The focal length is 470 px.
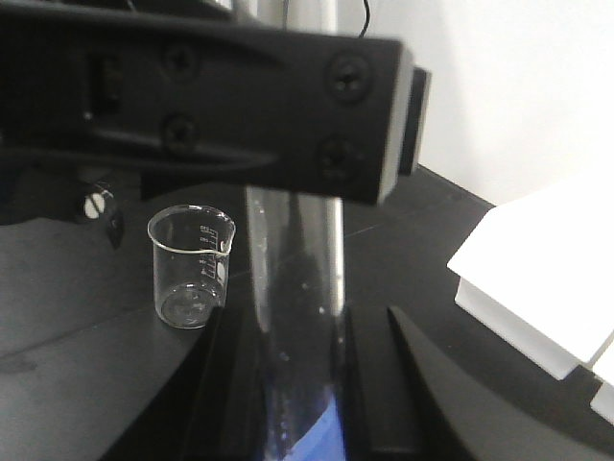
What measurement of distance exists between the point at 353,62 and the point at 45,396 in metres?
0.44

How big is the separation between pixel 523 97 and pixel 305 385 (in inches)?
27.68

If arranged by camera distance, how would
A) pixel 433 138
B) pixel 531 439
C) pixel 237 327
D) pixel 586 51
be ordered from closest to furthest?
pixel 531 439, pixel 237 327, pixel 586 51, pixel 433 138

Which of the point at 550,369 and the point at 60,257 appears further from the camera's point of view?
the point at 60,257

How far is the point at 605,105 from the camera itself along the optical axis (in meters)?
0.61

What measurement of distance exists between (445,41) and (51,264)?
0.66m

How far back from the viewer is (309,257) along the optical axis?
3.58 inches

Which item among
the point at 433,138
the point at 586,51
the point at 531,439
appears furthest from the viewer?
the point at 433,138

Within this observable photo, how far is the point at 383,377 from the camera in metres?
0.09

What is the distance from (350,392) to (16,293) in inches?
19.89

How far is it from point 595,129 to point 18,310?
0.71 m

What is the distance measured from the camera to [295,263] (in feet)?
0.30

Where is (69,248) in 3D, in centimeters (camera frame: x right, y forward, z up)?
(-27.9, 56.7, -3.7)

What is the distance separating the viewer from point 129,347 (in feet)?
1.50

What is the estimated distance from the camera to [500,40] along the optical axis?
70.3cm

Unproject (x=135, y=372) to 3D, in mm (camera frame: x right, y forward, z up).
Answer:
(-153, 432, -140)

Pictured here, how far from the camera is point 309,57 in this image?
2.56 inches

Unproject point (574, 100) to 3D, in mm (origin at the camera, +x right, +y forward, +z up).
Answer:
(359, 641, 156)

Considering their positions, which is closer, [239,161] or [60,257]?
[239,161]

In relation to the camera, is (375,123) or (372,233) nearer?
(375,123)

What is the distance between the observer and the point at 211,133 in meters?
0.07

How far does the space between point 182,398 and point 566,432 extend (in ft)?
1.55

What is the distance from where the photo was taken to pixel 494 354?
51.3 centimetres
